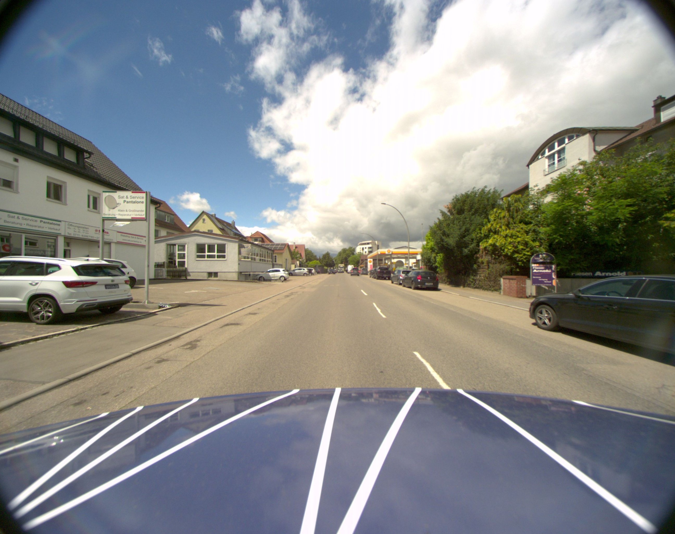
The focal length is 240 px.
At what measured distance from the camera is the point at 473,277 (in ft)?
52.5

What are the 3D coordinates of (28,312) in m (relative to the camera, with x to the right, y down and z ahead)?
(-7.25, 1.00, 5.54)

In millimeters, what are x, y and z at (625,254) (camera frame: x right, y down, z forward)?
(14616, -780, 12097)

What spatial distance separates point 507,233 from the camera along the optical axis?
13427mm

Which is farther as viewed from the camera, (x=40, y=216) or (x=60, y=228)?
(x=60, y=228)

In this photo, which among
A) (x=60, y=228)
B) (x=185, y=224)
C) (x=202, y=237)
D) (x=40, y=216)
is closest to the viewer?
(x=40, y=216)

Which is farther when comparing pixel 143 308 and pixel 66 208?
pixel 66 208

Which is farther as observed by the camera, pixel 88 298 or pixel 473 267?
pixel 473 267

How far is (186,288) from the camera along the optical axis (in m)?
15.1

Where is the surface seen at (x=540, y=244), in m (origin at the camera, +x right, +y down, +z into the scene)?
(10.62, -1.30, 12.47)

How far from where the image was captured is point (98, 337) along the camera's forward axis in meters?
5.55

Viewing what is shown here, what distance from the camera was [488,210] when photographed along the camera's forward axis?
15813 millimetres

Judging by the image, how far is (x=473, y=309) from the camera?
9812mm

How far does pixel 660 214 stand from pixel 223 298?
20.4 metres

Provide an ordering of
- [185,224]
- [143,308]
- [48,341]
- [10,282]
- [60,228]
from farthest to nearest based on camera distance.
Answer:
[185,224] > [60,228] > [143,308] > [10,282] > [48,341]

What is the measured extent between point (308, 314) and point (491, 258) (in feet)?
38.7

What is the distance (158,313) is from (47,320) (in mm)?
2638

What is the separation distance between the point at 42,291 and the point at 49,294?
0.19 meters

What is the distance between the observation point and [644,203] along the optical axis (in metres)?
11.5

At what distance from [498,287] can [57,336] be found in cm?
1740

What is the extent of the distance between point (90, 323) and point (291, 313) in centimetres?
557

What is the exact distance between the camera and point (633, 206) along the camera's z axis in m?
10.5

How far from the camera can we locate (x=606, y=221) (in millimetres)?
10017
